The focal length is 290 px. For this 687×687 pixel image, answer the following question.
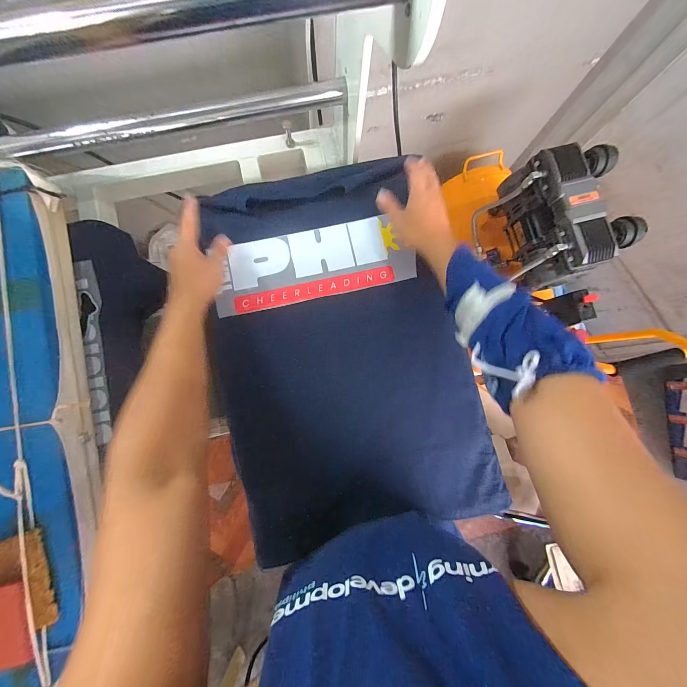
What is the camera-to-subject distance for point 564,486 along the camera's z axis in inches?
9.37

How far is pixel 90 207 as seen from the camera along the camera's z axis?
64.7 centimetres

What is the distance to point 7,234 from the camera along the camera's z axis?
364 millimetres

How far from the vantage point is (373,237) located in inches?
20.02

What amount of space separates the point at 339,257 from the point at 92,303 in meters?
0.418

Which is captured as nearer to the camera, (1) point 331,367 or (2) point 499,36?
(1) point 331,367

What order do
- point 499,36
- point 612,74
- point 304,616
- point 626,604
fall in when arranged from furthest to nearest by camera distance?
point 612,74, point 499,36, point 304,616, point 626,604

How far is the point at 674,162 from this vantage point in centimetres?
83.1

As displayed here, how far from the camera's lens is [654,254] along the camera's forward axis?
3.234 feet

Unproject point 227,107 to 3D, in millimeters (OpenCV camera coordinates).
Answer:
(-200, -407, 507)

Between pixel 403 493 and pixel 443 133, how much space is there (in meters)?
0.983

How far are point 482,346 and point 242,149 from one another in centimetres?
68.6

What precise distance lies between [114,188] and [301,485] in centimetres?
76.2

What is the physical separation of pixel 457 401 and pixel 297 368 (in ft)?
0.888

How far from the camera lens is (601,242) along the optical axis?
638mm

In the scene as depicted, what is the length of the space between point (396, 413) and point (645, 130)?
1.112 metres

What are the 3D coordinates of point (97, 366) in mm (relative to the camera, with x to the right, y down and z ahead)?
(-399, 37, 478)

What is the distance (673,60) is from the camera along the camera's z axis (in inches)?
28.07

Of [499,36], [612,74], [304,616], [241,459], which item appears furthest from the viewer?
[612,74]

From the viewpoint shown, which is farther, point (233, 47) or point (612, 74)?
point (612, 74)

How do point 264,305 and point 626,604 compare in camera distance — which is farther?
point 264,305

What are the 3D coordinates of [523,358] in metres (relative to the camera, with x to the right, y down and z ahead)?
(0.185, 0.016, 0.303)

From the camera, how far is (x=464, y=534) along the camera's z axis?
142.7 centimetres
